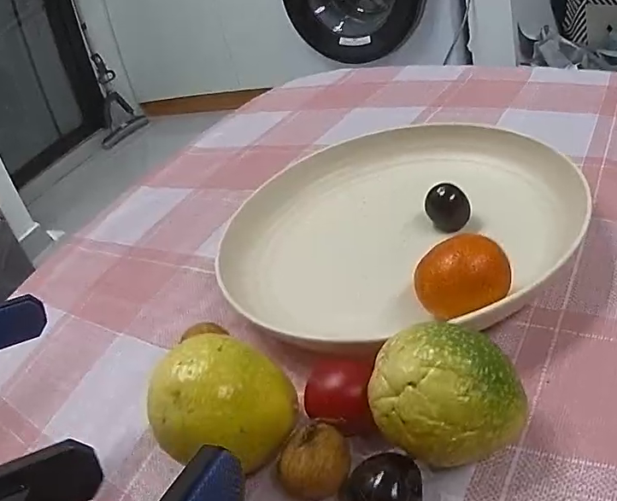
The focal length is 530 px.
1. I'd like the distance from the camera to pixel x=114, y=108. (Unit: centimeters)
241.6 cm.
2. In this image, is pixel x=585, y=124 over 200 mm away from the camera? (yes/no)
Yes.
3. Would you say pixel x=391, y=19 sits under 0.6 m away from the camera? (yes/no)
No.
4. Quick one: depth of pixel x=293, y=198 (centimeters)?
33.5 cm.
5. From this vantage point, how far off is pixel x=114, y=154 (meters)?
2.273 m.
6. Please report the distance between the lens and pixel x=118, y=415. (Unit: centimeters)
24.6 cm.
